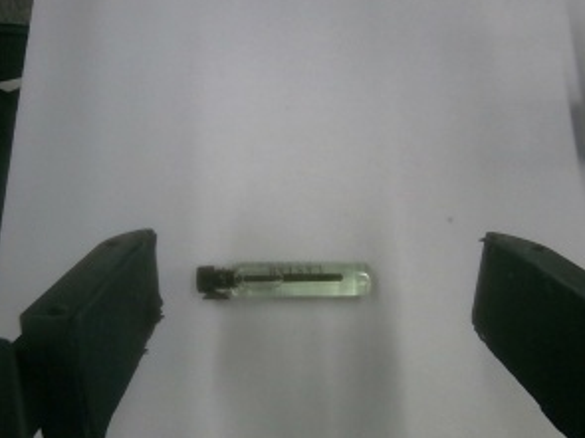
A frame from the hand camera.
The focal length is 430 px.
Question: Which one is less deep in the scene, the spot at pixel 544,427 or the spot at pixel 54,326?
Answer: spot at pixel 54,326

Question: please estimate depth for the spot at pixel 185,108
Measure in cm. Digits only.
Answer: 14.5

Question: So which is further, the spot at pixel 74,272 or the spot at pixel 369,76?
Answer: spot at pixel 369,76

Question: What's the depth to the spot at pixel 0,355? Measure in cm. Digits only.
Answer: 6.0

Question: How far is the spot at pixel 369,76 from the spot at pixel 544,427? Measure in cm. Digits only.
Answer: 12.6

Question: What's the length of the vector from the spot at pixel 185,108 to the spot at pixel 54,326? Measure in cm. Digits only.
Answer: 9.8

Question: Tell me the distance from the camera to the spot at pixel 231,125. Measure in cm. Digits only.
Answer: 14.5

